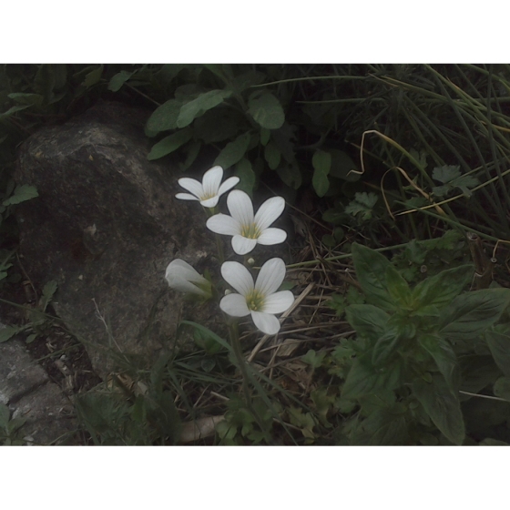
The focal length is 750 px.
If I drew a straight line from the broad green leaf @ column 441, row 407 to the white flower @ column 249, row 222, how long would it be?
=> Around 89 mm.
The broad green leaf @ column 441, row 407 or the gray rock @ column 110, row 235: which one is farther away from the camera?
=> The gray rock.
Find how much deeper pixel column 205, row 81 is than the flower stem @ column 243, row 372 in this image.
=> Around 48 mm.
